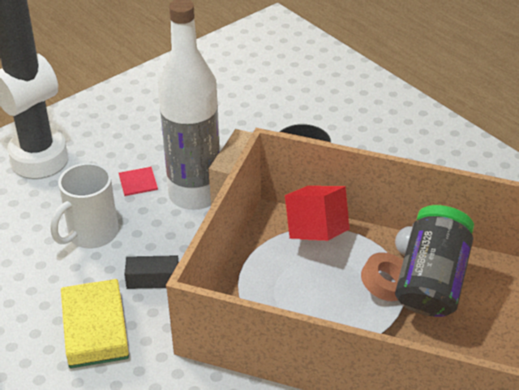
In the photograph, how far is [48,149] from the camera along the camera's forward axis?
144.8 cm

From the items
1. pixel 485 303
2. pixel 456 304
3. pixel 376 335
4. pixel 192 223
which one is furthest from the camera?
pixel 192 223

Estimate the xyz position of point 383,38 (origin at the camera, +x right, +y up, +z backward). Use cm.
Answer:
(41.9, 52.5, -342.1)

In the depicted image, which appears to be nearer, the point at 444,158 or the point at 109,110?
the point at 444,158

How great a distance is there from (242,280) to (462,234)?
0.279 metres

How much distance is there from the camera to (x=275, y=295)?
4.176ft

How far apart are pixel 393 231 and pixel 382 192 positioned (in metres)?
0.062

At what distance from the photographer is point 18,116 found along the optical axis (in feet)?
4.603

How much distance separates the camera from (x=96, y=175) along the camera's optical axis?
4.417 ft

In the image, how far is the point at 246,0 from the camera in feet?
11.855

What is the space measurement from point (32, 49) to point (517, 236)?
67.8 centimetres

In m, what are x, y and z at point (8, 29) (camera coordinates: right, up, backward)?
(-0.322, 0.212, -1.304)

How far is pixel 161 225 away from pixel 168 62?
9.12 inches

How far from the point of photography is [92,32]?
3470mm

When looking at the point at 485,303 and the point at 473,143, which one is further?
the point at 473,143

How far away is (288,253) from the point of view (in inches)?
51.91

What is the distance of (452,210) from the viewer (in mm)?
1210
